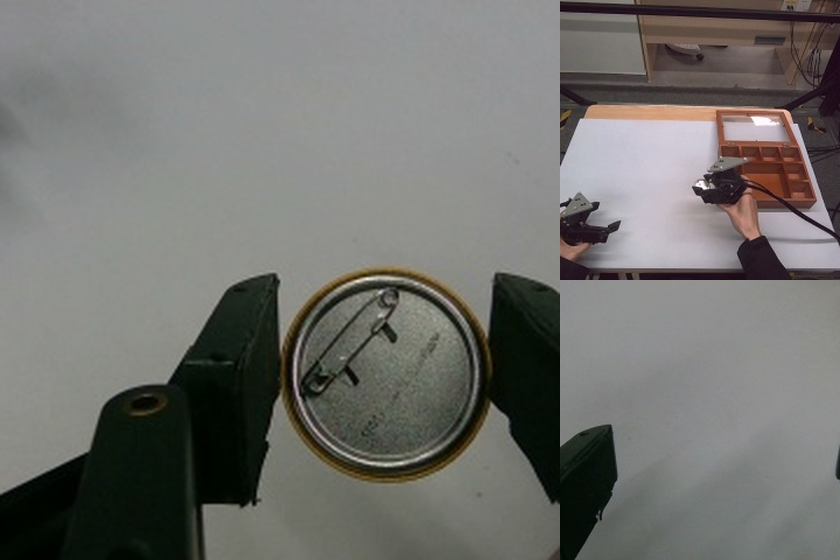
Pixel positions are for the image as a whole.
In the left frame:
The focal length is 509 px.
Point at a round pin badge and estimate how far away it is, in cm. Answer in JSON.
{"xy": [386, 377], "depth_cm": 8.7}
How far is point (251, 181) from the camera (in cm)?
25.7
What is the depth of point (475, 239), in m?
0.23
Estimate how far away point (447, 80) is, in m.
0.29
